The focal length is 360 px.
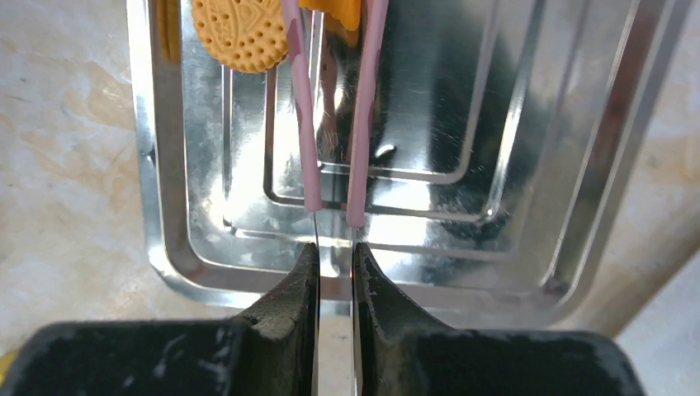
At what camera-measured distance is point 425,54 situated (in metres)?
0.18

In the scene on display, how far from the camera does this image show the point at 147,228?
0.20 metres

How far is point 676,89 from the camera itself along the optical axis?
0.608 feet

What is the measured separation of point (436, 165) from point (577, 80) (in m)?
0.08

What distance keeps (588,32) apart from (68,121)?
27.3cm

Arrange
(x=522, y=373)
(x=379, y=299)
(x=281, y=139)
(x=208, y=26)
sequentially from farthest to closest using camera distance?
(x=281, y=139) → (x=208, y=26) → (x=379, y=299) → (x=522, y=373)

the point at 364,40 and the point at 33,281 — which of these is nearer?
the point at 364,40

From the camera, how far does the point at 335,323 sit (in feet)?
0.75

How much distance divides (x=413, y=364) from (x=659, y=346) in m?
0.29

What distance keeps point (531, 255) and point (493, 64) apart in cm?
11.3

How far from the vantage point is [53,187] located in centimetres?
20.0

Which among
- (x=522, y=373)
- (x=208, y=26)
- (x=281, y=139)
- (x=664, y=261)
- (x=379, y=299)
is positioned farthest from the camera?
(x=664, y=261)

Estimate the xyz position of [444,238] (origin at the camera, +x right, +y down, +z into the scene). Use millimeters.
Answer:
(55, 22, 210)

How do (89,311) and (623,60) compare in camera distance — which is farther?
(89,311)

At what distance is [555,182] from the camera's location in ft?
0.66

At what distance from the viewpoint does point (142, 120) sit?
18.4 centimetres

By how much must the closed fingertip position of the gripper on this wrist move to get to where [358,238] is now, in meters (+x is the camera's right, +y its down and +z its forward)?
(0.009, 0.002, 0.061)

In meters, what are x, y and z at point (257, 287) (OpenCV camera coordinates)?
(-0.056, 0.052, 0.212)

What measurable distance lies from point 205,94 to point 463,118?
0.14m

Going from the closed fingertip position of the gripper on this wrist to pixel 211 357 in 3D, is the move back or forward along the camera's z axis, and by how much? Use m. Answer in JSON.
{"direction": "back", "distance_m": 0.117}

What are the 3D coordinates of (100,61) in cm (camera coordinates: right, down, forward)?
(-12.7, -7.1, 18.0)

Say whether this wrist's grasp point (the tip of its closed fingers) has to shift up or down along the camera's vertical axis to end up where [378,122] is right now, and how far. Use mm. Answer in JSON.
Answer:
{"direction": "up", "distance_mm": 62}

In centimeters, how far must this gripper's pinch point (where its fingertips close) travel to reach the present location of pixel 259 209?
7.5

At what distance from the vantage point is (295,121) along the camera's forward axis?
190 millimetres

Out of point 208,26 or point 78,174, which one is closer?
point 208,26

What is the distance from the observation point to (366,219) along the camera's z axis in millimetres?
206

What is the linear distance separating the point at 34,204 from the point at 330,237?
17.2cm
